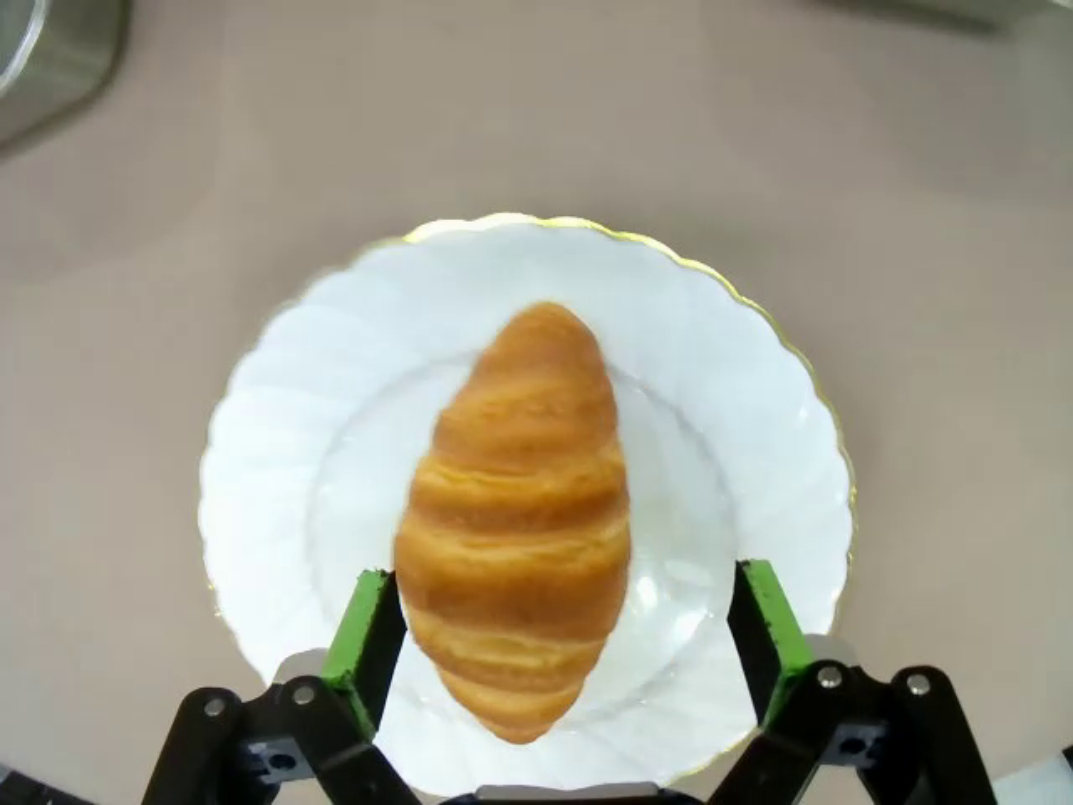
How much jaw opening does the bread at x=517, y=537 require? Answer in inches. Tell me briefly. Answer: Looks like 2.5 inches.
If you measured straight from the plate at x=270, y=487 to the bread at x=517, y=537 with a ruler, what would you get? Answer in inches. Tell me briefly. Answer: Just about 3.6 inches.
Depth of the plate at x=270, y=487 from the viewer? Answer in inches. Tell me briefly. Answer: 7.4 inches.
